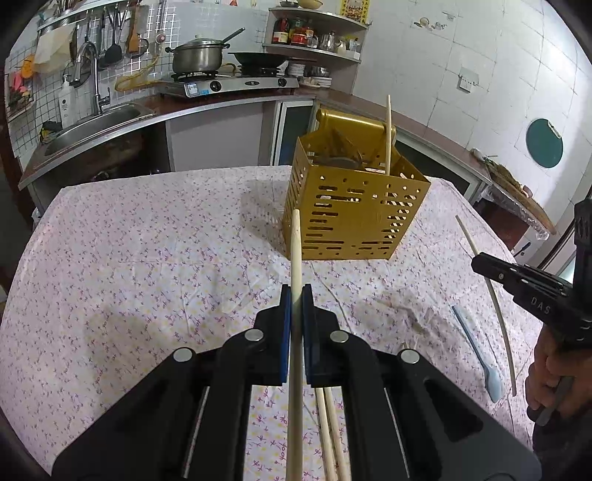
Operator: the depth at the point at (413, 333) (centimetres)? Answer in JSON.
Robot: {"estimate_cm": 22.9}
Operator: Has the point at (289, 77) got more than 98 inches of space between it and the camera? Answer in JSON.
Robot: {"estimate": false}
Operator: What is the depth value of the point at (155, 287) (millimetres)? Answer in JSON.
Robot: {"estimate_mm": 213}
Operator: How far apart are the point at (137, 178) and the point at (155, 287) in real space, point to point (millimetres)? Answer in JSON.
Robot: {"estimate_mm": 253}
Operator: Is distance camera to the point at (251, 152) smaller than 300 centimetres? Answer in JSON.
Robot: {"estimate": true}
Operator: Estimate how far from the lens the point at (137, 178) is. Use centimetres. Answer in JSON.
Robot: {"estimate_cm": 34.4}
